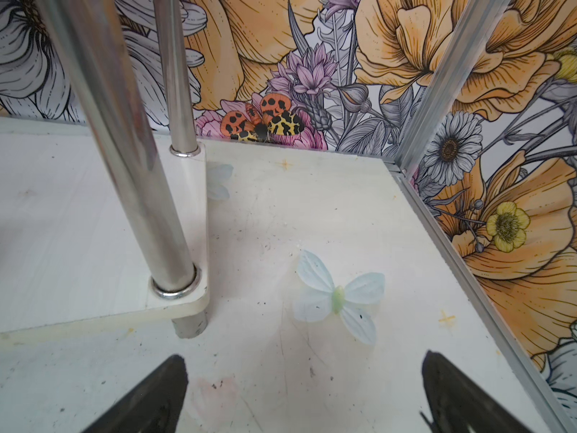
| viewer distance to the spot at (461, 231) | 39.5cm |
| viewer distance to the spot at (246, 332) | 21.5cm |
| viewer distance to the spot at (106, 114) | 8.9cm |
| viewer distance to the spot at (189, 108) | 25.0cm |
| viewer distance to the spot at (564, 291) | 25.3cm |
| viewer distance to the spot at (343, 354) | 21.3cm |
